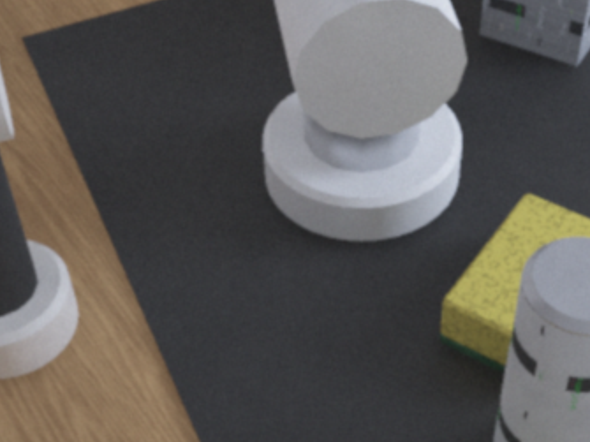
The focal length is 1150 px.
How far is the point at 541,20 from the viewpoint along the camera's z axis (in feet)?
2.50

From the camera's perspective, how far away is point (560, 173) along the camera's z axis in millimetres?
700

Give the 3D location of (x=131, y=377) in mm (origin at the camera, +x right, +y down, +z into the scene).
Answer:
(-87, 83, 608)

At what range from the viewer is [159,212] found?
0.69 metres

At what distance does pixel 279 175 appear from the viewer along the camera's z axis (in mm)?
662

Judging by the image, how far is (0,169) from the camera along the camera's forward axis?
0.55 m

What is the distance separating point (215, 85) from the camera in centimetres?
77.0

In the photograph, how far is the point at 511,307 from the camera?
58.5 centimetres

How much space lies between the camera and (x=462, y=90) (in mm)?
757

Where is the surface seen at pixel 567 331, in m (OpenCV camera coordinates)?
(0.108, 0.044, 0.454)

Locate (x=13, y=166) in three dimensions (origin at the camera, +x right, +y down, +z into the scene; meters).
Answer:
(-0.178, -0.034, 0.725)

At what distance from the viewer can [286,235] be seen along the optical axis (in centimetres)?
67.2
